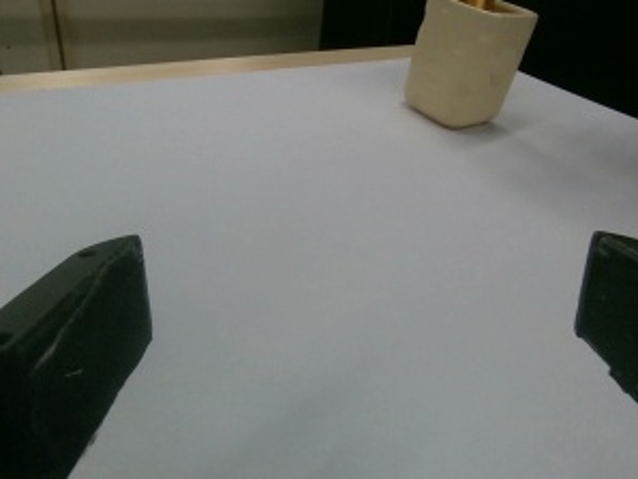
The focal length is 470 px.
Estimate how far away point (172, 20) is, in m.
1.53
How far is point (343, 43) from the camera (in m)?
1.50
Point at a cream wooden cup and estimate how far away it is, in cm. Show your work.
Pixel: (472, 39)
Opposite edges: (449, 124), (481, 11)
Apparent size = sqrt((481 - 449)^2 + (124 - 11)^2) = 117 px
True size ≈ 10.1 cm
Depth = focal length * true size / apparent size = 470 * 10.1 / 117 = 40.6 cm
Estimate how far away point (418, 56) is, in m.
0.45
